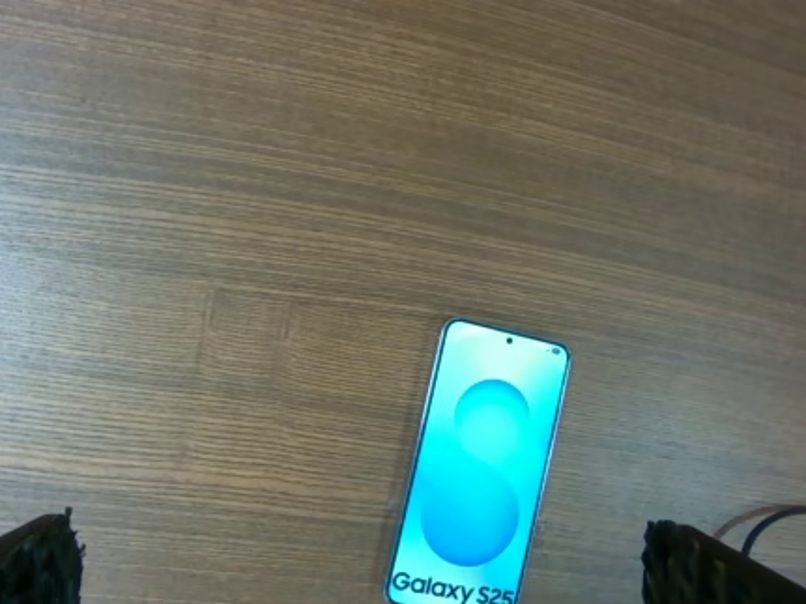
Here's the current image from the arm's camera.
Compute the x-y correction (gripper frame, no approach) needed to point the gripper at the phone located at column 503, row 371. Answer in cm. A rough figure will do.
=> right: 7, down: 8
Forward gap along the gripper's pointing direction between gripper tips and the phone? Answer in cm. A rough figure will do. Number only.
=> 20
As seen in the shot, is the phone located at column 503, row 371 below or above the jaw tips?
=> above
